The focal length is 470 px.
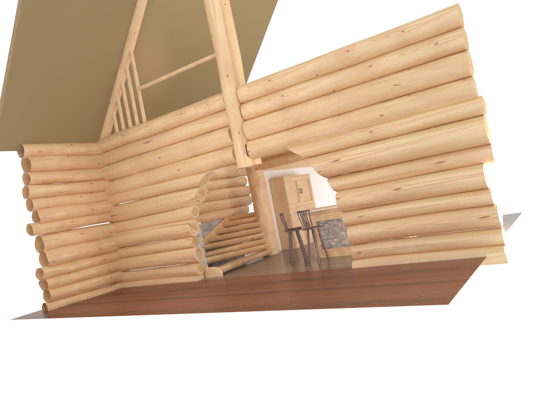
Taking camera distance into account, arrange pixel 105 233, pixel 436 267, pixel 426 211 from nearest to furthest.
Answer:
1. pixel 436 267
2. pixel 426 211
3. pixel 105 233

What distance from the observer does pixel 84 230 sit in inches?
525

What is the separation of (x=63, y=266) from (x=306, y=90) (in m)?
7.96

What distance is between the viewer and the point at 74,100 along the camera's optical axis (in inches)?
500

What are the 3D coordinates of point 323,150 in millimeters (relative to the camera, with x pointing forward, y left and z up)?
(10009, -1112, 1123)

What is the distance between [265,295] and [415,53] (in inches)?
208

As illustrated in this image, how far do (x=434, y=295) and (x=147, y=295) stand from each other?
7.41 meters

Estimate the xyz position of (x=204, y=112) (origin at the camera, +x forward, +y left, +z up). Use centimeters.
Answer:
(1168, 165, 227)

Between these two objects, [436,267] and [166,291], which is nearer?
[436,267]

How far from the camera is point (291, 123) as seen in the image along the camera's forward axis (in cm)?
1034

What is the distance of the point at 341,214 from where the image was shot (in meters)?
11.7

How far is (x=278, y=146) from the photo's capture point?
1056 centimetres

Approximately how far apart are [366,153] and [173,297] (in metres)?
5.25

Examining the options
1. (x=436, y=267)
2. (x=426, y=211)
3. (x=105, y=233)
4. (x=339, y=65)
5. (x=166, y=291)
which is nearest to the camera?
(x=436, y=267)

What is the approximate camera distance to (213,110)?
37.9 ft

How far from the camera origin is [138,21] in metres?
12.8

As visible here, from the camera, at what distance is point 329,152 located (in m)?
10.0

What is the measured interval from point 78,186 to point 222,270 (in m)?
4.73

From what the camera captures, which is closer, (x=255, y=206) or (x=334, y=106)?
(x=334, y=106)

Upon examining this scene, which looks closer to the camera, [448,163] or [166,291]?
[448,163]

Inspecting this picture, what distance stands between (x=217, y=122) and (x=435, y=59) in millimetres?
5200

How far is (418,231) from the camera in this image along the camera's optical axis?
900cm

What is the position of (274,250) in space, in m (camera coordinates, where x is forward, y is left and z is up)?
(15.04, -0.13, -1.50)
